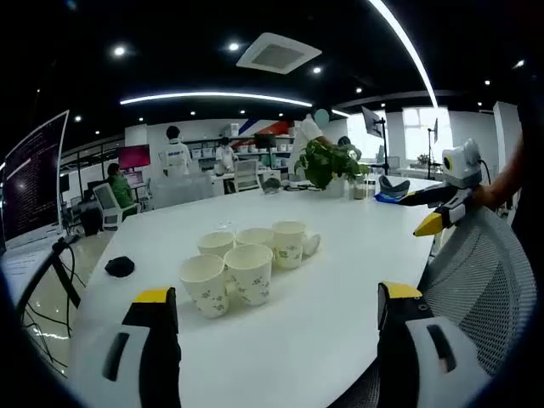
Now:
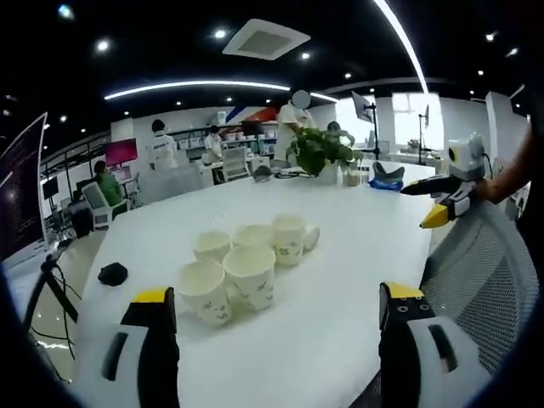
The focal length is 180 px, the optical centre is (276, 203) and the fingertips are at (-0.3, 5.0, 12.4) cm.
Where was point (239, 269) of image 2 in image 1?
[238, 264]
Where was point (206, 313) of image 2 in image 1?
[205, 302]
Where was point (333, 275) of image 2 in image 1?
[330, 279]
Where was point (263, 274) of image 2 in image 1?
[259, 268]
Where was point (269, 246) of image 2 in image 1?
[268, 246]
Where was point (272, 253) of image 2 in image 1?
[270, 252]
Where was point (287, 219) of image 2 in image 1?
[288, 224]
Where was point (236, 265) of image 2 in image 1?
[236, 260]
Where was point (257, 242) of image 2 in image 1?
[257, 242]
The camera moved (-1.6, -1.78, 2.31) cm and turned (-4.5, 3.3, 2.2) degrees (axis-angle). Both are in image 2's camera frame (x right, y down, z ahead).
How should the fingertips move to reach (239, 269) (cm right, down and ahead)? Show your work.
Match in image 1: (238, 264)
Lens distortion: small
With the camera's turn undone = (238, 264) rotated by (4.5, -3.3, -2.2) degrees = (230, 251)
Disparity in y = 251 − 269 = -18 px
Pixels from centre = 251 − 203 = 48 px
Depth = (focal length × move down − pixels from centre × move ahead) / disparity = (180 × (-1.78) − 48 × 2.31) / (-18) = (-320.4 − 110.88) / (-18) = -431.28 / (-18) = 24.0 cm
Right of the camera ≈ -5.2 cm
Down from the camera ≈ 9.4 cm
From the fingertips = (right, down, depth) − fingertips = (-5.2, 9.4, 24.0) − (-0.3, 5.0, 12.4) = (-4.9, 4.4, 11.6) cm
Would the fingertips close on that exact spot? no
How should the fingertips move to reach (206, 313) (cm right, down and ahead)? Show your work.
Match in image 1: (205, 302)
Lens distortion: too large to triangulate
Estimated depth ≈ 18.7 cm
Right of the camera ≈ -8.9 cm
Down from the camera ≈ 14.1 cm
From the fingertips = (right, down, depth) − fingertips = (-8.9, 14.1, 18.7) − (-0.3, 5.0, 12.4) = (-8.6, 9.1, 6.3) cm
Would the fingertips close on that exact spot? no
